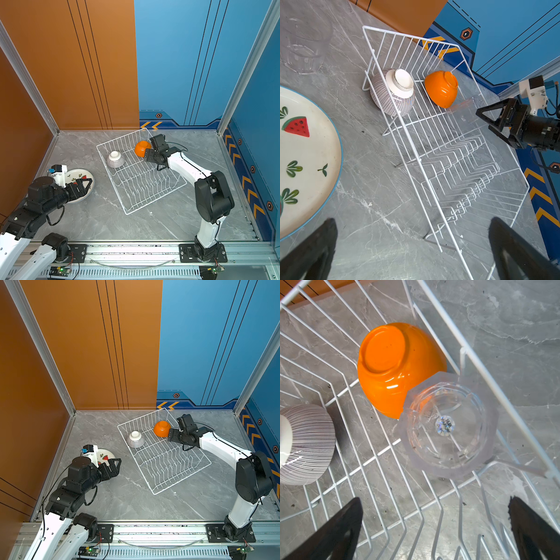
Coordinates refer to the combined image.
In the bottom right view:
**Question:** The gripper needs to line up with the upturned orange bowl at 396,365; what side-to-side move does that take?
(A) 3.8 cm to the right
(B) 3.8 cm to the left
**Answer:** B

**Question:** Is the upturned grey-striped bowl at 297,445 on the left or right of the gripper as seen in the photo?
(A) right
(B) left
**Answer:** B

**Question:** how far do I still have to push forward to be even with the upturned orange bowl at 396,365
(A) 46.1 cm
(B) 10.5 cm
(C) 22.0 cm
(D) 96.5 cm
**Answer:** B

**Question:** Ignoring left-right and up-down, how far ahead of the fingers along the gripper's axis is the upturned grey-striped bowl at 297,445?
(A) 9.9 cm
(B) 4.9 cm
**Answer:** A

